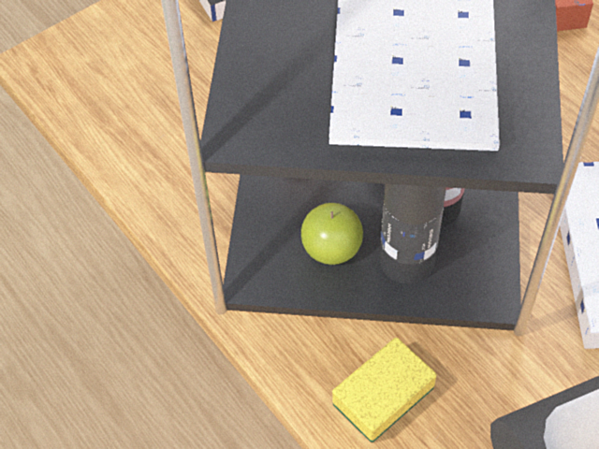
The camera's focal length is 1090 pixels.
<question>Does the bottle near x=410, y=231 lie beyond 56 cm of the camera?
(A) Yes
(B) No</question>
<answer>A</answer>
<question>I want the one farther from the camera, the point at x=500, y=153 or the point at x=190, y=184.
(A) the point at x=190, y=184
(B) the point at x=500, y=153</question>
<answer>A</answer>
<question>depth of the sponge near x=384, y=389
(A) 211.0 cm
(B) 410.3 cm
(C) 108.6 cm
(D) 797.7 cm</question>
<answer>C</answer>
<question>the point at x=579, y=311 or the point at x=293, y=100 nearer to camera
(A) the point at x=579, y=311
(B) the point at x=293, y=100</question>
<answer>B</answer>
